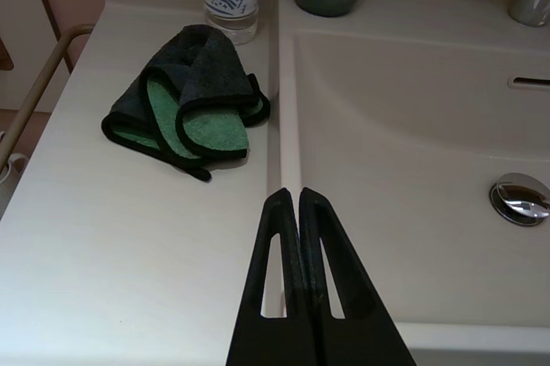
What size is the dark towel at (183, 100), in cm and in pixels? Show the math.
Real size ~ 12.8 cm
Edges: (144, 68), (246, 153)
Size in the image = sqrt((246 - 144)**2 + (153 - 68)**2) = 133 px
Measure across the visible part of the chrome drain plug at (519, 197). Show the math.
Real size ~ 6.5 cm
Edges: (498, 180), (545, 218)
Size in the image = sqrt((545 - 498)**2 + (218 - 180)**2) = 60 px
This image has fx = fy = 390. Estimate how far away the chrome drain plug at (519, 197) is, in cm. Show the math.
Distance = focal length * real size / size in the image = 390 * 6.5 / 60 = 42.2 cm
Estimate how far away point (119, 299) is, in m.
0.282
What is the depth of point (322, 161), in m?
0.411
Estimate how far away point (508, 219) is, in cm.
42.4
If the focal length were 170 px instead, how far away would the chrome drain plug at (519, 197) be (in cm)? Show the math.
Distance = focal length * real size / size in the image = 170 * 6.5 / 60 = 18.4 cm
